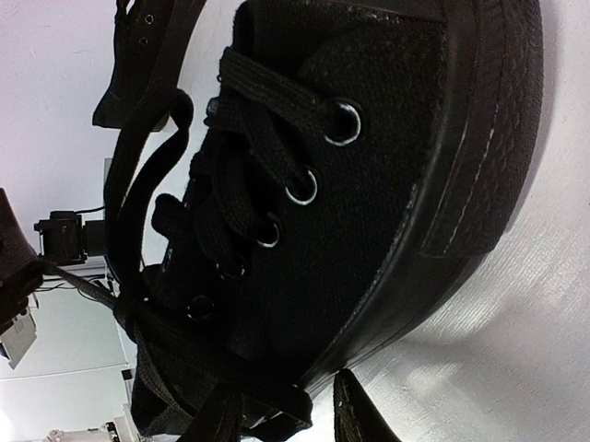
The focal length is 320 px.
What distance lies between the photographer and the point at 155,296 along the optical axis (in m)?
0.09

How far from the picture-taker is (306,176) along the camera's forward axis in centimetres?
6.4

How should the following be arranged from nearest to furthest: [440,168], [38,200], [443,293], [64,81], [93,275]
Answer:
[440,168]
[443,293]
[64,81]
[38,200]
[93,275]

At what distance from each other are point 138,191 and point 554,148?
115 mm

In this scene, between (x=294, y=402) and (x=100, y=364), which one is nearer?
(x=294, y=402)

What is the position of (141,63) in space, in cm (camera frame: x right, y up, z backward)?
(-12.4, 13.4, -22.7)

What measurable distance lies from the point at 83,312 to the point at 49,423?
781 mm

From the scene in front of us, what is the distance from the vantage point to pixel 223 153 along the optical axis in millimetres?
74

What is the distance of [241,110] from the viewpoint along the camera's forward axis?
0.07m

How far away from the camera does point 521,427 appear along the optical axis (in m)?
0.06

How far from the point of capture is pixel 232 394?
0.07m

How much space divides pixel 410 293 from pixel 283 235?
0.03 meters

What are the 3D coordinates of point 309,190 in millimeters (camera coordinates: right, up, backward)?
(4, 6, -65)

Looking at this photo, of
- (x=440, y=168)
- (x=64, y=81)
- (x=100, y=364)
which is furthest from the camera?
(x=100, y=364)

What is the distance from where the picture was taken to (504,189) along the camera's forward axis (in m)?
0.05

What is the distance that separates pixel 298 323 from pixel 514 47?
0.08 m

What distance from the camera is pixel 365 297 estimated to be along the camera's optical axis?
6.4 centimetres

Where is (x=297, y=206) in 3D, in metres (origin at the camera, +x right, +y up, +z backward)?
(0.002, 0.003, -0.068)

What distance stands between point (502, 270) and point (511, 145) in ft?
0.12

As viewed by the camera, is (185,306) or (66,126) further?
(66,126)

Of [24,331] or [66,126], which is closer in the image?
[66,126]

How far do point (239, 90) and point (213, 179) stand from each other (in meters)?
0.02

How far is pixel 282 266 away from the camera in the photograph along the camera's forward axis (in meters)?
0.07
